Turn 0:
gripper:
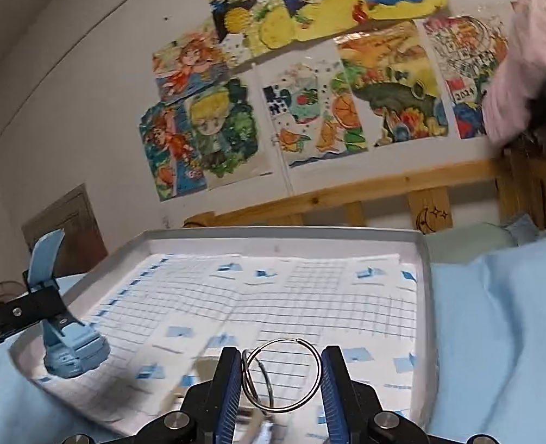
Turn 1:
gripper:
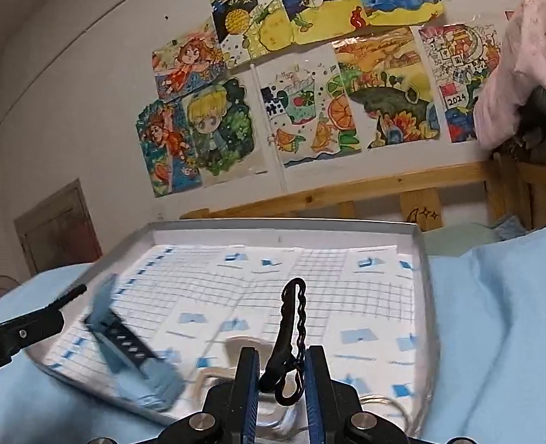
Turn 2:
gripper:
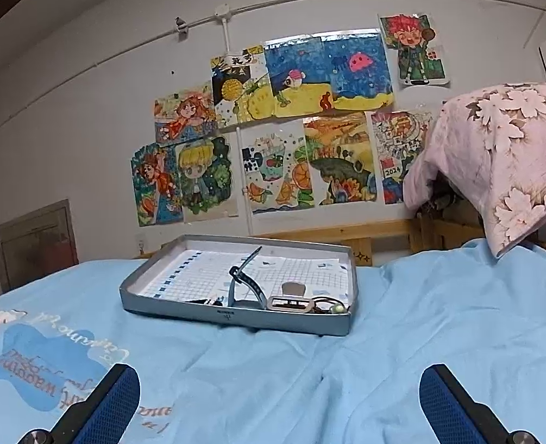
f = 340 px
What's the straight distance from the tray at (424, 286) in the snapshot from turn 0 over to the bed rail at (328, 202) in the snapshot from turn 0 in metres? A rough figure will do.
Around 0.76 meters
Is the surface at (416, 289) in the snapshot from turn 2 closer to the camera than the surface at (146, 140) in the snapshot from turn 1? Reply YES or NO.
YES
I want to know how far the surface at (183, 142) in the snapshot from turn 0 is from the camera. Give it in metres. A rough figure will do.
Around 1.18 meters
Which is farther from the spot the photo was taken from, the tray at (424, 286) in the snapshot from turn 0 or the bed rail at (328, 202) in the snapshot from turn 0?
The bed rail
